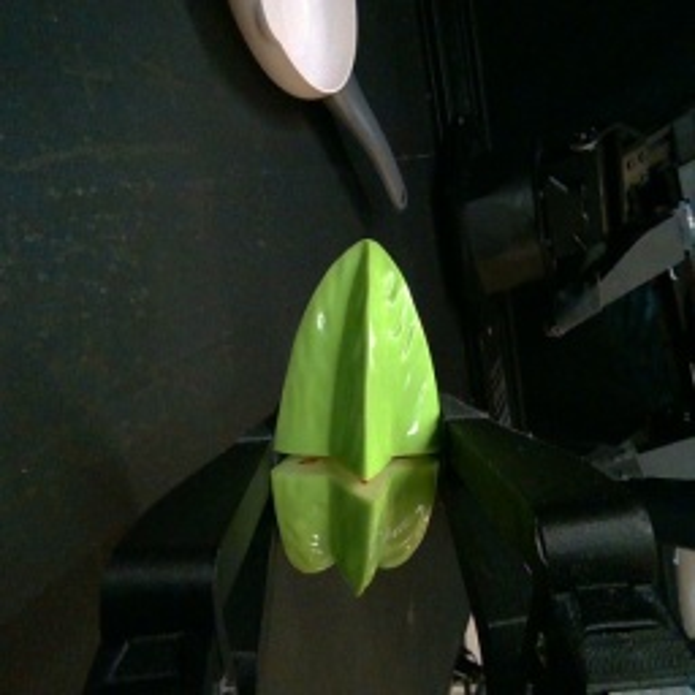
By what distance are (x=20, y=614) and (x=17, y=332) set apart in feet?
0.22

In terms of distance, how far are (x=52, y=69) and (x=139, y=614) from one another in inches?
6.03

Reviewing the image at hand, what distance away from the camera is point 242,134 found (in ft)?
0.74

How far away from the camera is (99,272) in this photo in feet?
0.52

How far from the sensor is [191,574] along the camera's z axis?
0.230ft

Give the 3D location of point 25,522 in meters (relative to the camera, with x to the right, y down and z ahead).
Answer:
(-0.103, 0.041, 0.134)

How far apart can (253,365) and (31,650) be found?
0.12 meters

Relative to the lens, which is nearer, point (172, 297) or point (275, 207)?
point (172, 297)

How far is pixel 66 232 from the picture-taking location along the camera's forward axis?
15.0 cm

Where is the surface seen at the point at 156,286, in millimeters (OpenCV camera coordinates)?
(-81, -20, 177)

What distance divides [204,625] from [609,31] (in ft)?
2.44

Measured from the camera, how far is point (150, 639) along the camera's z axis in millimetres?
69

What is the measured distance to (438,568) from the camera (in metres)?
0.38

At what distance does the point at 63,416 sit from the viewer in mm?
145

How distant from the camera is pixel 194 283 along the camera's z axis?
19.3cm

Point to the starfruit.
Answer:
[357,403]

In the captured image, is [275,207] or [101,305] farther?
[275,207]

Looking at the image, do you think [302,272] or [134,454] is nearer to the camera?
[134,454]
